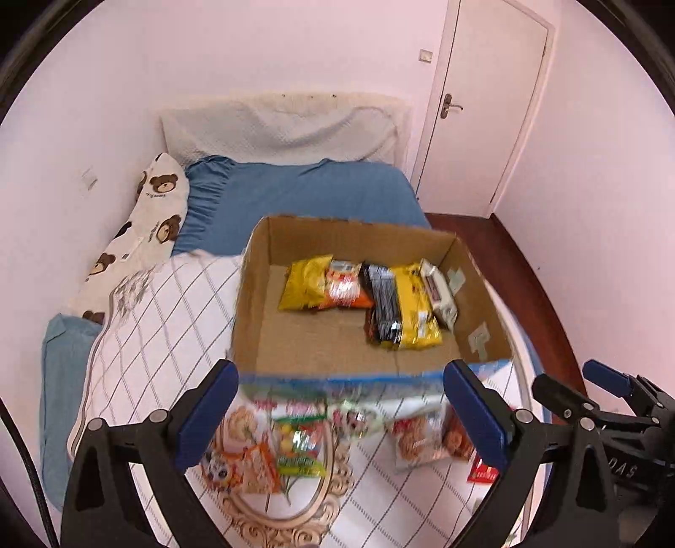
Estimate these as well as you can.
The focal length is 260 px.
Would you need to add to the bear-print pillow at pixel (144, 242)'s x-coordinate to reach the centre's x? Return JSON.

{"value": "yes"}

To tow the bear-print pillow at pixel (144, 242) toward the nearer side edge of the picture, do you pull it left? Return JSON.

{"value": "yes"}

